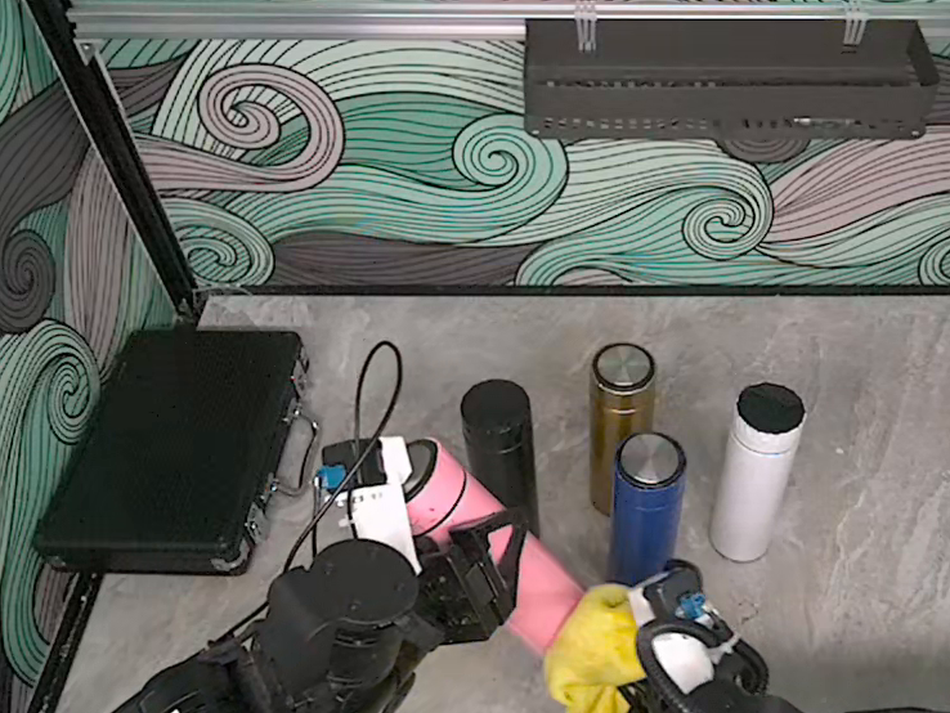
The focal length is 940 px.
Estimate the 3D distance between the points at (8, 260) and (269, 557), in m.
0.39
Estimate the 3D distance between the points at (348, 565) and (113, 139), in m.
0.80
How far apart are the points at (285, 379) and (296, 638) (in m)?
0.67
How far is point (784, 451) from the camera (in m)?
0.84
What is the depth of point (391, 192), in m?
1.17
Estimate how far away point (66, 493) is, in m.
0.97
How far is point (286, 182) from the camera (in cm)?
115.9
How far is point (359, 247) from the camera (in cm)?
123.3
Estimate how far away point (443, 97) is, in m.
1.07
